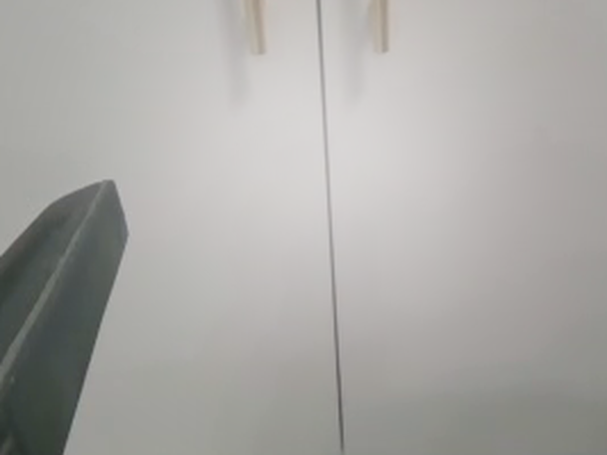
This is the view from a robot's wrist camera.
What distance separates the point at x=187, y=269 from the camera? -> 24.4 inches
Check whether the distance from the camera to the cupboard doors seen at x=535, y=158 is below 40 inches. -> yes
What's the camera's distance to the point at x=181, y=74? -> 20.6 inches
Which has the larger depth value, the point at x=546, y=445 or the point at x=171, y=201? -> the point at x=546, y=445
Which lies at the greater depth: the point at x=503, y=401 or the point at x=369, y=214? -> the point at x=503, y=401
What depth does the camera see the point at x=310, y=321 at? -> 25.4 inches
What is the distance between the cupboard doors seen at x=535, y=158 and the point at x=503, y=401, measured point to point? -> 10.4 inches
